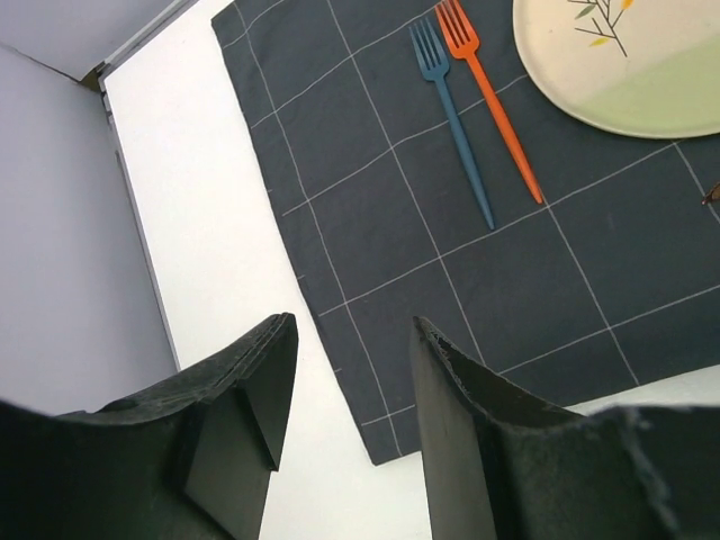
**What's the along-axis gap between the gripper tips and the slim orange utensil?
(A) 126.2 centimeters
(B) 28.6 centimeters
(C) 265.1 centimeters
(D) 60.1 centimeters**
B

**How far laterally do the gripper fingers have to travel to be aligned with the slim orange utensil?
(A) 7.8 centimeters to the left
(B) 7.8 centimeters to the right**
B

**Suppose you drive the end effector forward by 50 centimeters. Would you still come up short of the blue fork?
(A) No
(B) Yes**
A

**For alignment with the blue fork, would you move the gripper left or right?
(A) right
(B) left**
A

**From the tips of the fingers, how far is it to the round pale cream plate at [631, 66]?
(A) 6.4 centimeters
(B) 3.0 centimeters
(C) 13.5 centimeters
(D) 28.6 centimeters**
D

